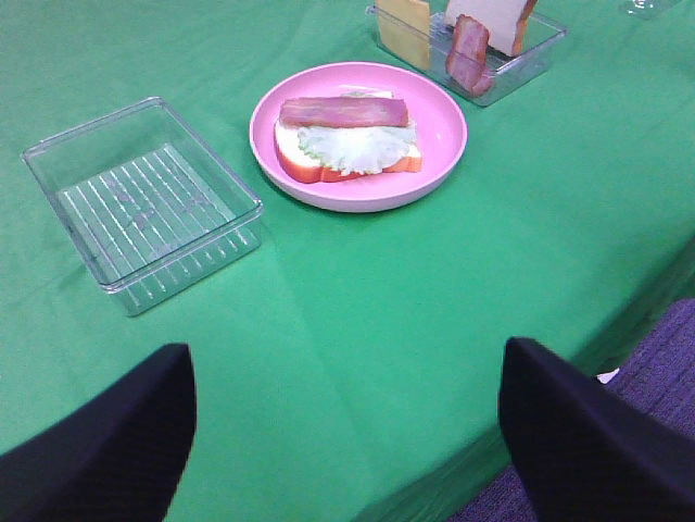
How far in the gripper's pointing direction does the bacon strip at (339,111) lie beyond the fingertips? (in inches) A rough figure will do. 17
